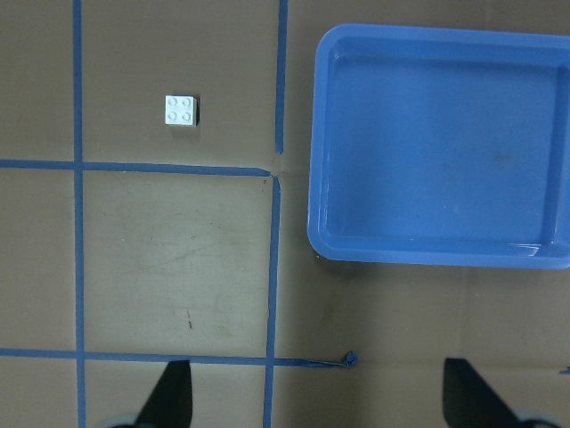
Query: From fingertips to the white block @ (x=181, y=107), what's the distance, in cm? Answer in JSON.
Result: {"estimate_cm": 38.9}
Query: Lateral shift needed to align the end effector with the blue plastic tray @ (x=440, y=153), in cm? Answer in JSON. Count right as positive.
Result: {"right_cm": 17.1}
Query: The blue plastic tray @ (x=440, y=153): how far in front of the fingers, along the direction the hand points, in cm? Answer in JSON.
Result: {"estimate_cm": 35.6}
